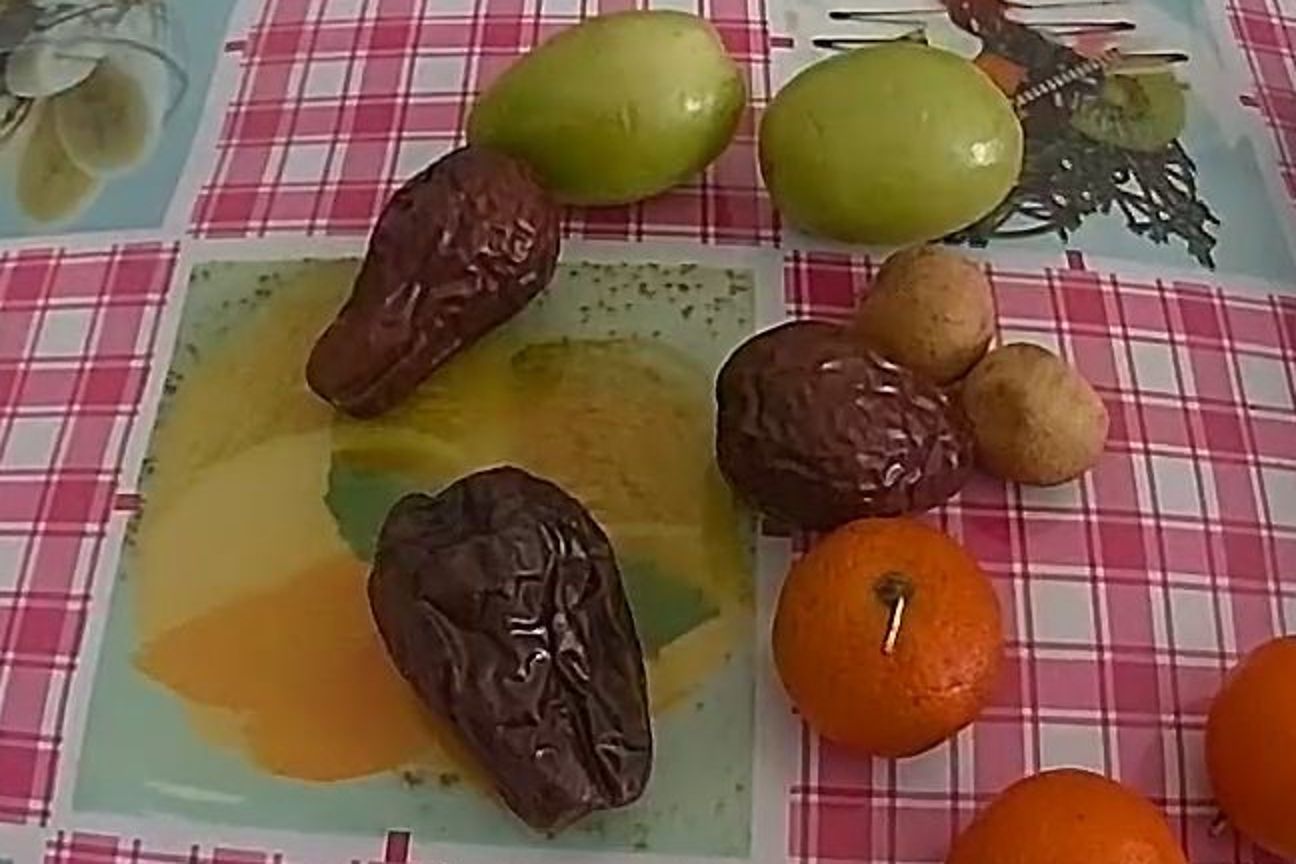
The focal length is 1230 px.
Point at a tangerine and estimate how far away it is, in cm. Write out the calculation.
Pixel: (891, 641)
Endpoints: (812, 544), (959, 728)
Apparent size = √((959 − 812)² + (728 − 544)²) = 236 px
True size ≈ 3.4 cm
Depth = focal length × true size ÷ apparent size = 1230 × 3.4 ÷ 236 = 17.7 cm
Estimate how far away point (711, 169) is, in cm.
23.4
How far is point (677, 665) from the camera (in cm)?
19.5
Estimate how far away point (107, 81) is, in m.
0.26
